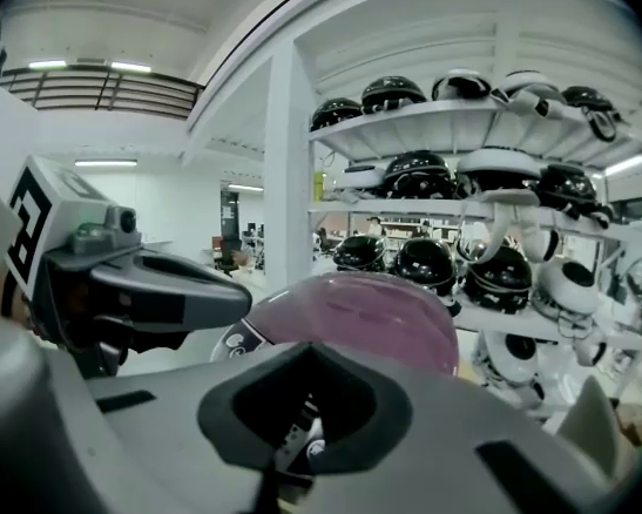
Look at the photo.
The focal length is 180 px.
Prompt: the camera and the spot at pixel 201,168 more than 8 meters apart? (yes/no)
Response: No

